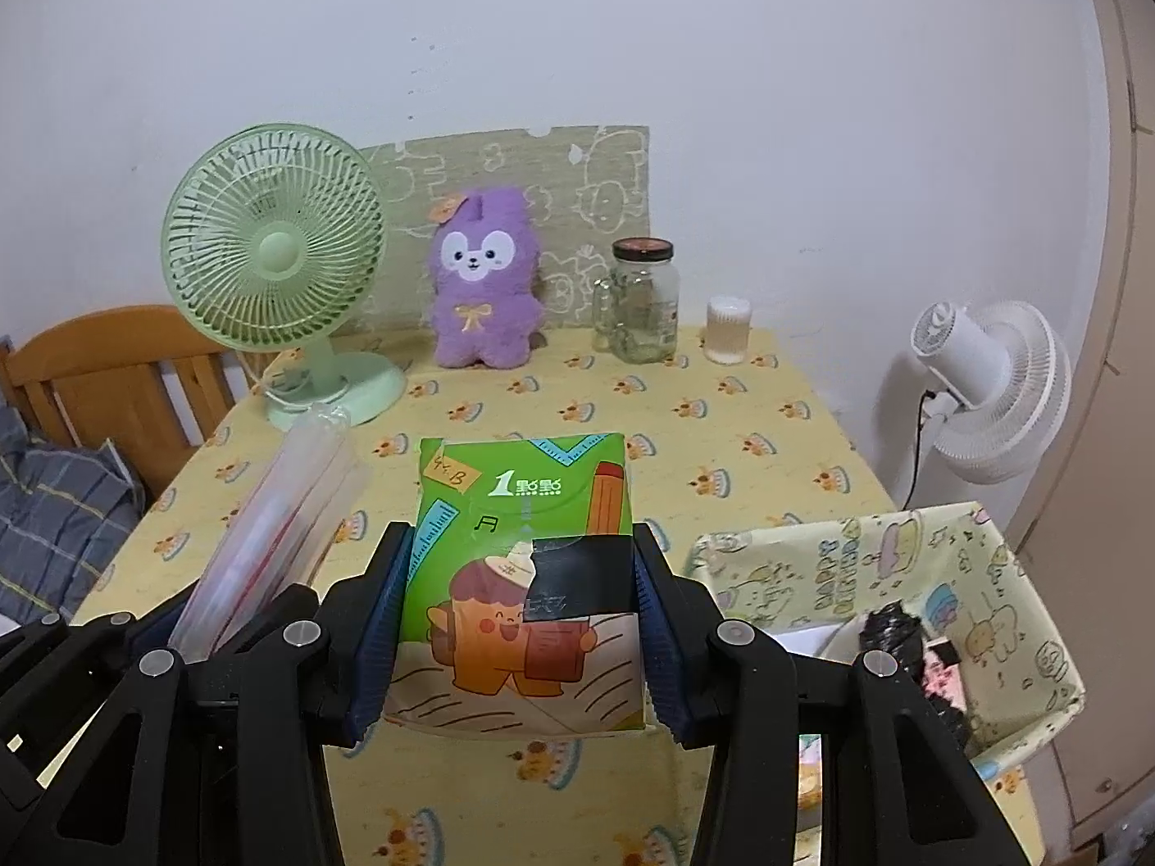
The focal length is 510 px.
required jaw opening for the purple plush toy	119 millimeters.
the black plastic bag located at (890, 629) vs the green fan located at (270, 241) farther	The green fan.
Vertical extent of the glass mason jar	137 millimeters.
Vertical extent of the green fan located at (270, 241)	300 millimeters.
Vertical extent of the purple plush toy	186 millimeters.
